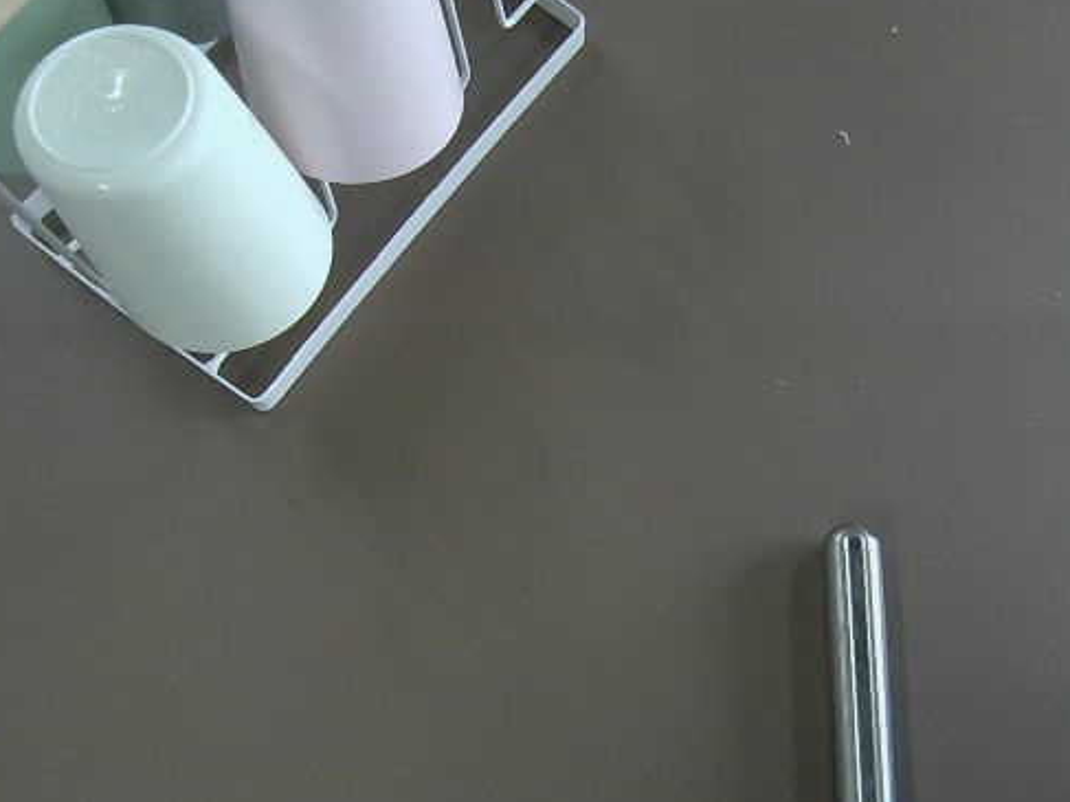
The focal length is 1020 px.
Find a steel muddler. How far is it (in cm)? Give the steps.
Location: (860, 765)
Edges: (836, 769), (896, 767)
Apparent size = √((896 − 836)² + (769 − 767)²) = 60 px
Real size ≈ 2.3 cm
Distance = focal length × real size / apparent size = 1020 × 2.3 / 60 = 39.1 cm
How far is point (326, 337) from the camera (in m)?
0.44
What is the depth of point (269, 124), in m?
0.34
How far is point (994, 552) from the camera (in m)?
0.44
